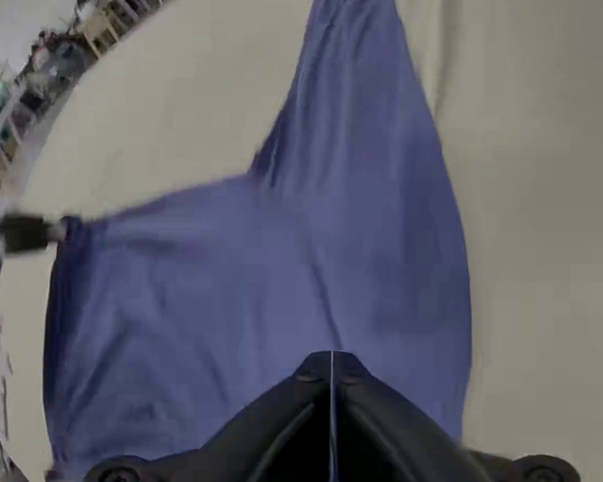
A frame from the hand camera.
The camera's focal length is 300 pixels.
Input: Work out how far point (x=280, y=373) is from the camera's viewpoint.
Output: Approx. 20.2cm.
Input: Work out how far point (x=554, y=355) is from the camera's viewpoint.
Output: Approx. 12.8cm.
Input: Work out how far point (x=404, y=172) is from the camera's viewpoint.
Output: Approx. 20.6cm.
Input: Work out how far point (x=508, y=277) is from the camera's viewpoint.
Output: Approx. 15.6cm.
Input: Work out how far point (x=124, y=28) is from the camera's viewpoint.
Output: Approx. 381.1cm.
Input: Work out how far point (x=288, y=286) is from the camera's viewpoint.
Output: Approx. 21.9cm.
